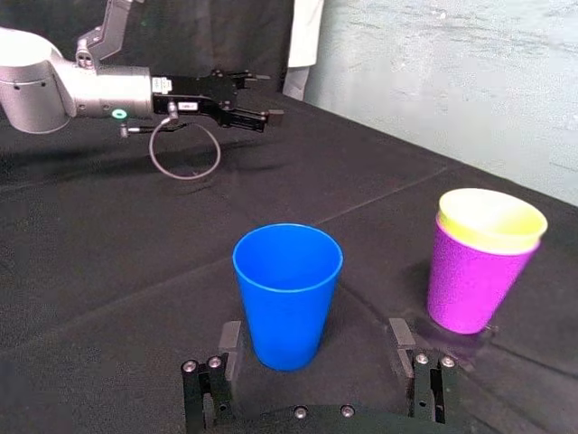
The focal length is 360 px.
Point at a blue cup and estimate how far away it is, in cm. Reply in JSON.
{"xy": [287, 264], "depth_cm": 24.6}
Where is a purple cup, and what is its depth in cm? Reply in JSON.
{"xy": [470, 279], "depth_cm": 23.0}
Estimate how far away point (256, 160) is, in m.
0.528
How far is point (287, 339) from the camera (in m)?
0.209
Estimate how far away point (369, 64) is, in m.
0.979
